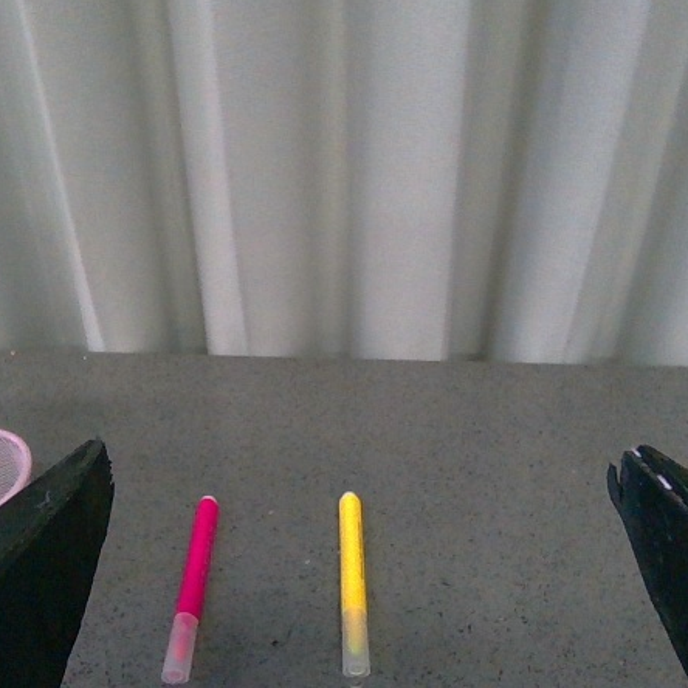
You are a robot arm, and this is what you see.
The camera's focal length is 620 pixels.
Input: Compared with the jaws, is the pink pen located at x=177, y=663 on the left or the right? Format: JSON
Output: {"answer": "left"}
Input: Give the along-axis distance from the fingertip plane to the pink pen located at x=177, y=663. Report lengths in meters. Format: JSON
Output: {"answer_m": 0.127}
